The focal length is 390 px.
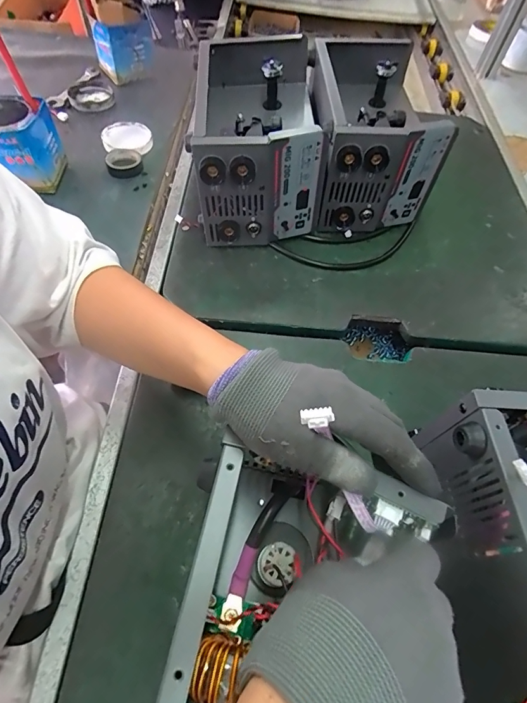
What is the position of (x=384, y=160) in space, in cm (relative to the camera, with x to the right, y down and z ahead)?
(15.8, -24.9, 50.4)

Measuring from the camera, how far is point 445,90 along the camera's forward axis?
97.9 centimetres

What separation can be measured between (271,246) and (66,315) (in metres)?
0.33

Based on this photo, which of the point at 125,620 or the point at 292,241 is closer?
the point at 125,620

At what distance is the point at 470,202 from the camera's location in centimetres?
70.8

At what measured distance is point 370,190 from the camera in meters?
0.57

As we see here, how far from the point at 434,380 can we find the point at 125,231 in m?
0.52

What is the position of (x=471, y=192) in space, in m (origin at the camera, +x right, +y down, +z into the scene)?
(0.395, -0.302, 0.734)

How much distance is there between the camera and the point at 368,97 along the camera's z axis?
67.3 cm

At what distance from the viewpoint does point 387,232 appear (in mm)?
637

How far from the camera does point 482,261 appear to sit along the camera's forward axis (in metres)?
0.62

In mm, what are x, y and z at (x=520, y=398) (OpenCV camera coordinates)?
(197, 36, 297)

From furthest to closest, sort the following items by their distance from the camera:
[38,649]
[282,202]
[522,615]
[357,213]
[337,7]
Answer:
[337,7] → [357,213] → [282,202] → [38,649] → [522,615]

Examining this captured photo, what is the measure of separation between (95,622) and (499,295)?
0.64m

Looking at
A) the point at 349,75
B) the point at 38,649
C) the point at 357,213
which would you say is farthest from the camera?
the point at 349,75

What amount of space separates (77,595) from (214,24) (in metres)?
1.27

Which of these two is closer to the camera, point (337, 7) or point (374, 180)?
point (374, 180)

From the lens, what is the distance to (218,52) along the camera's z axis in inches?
24.36

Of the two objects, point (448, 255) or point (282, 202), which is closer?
point (282, 202)

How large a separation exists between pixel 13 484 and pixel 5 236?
0.18 m

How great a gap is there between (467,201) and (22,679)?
88.3cm

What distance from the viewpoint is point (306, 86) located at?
0.64 m

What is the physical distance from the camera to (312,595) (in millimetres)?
191
